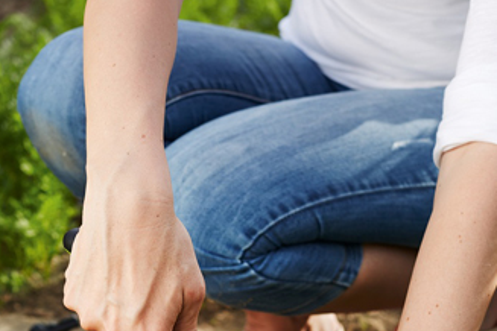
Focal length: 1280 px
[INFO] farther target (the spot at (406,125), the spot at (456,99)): the spot at (406,125)
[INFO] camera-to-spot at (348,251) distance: 44.4 in
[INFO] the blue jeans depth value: 43.0 in
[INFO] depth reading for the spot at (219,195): 42.7 in
